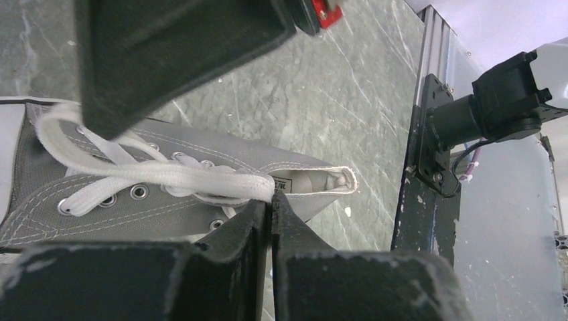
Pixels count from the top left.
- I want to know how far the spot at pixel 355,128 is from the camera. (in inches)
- Approximately 13.5 inches
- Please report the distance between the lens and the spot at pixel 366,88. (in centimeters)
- Approximately 37.5 centimeters
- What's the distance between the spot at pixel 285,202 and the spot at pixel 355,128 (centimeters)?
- Approximately 24.1 centimeters
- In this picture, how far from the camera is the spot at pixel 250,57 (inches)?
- Approximately 3.8 inches
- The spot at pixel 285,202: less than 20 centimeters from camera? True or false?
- True
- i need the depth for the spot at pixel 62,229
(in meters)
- Approximately 0.141 meters
